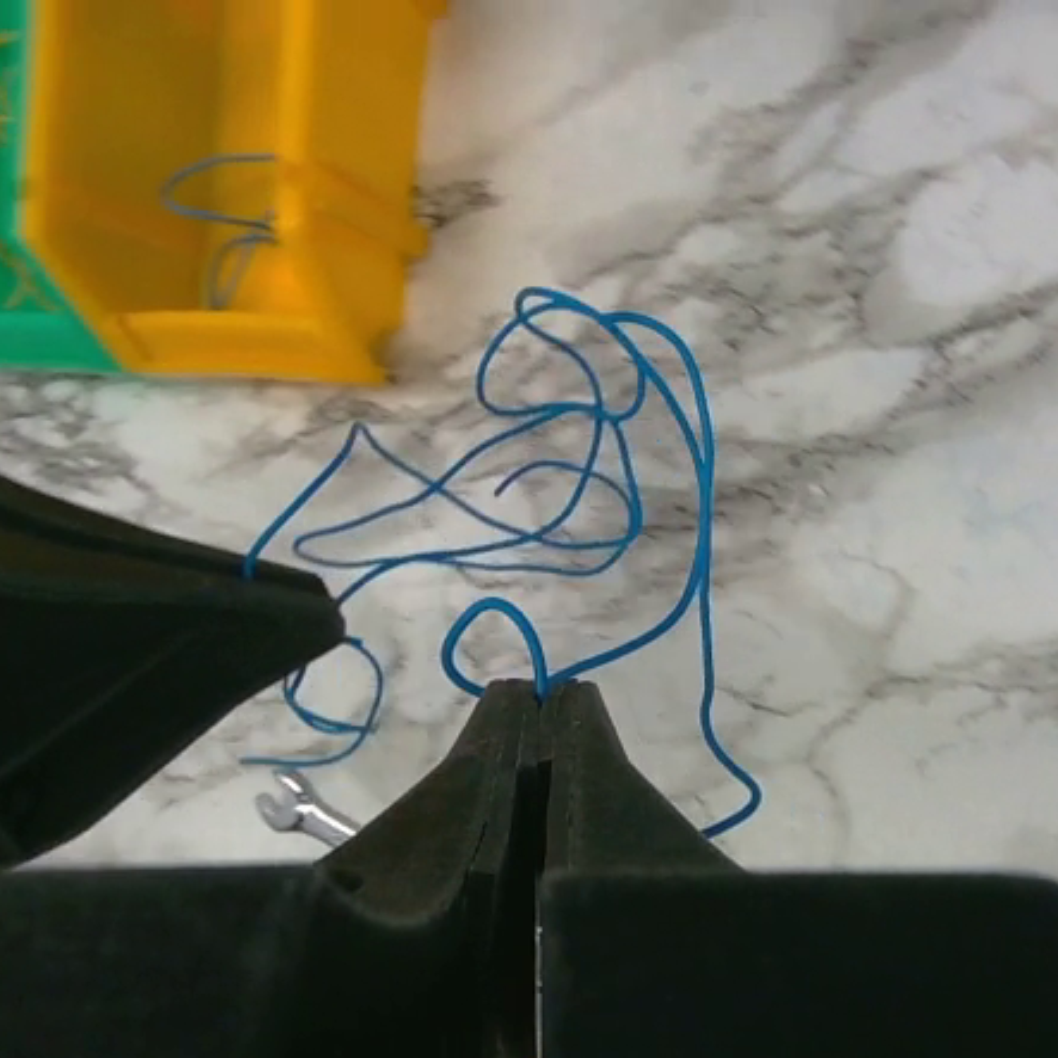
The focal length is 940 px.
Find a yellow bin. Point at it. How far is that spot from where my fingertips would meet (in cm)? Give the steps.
Where the fingertips would meet: pixel (548, 702), depth ~ 14.9 cm
Yellow bin: pixel (146, 89), depth ~ 35.5 cm
Ahead = object depth - fingertip depth = 35.5 - 14.9 = 20.6 cm
Right of the fingertips ~ -16.2 cm
Down from the fingertips ~ -20.7 cm
Straight-line distance = sqrt(ahead**2 + right**2 + down**2) = sqrt(20.6**2 + (-16.2)**2 + (-20.7)**2) = 33.4 cm
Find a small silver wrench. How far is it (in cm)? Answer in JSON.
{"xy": [306, 813], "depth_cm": 38.2}
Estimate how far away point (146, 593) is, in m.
0.178
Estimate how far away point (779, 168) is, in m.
0.303
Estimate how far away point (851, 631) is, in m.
0.298
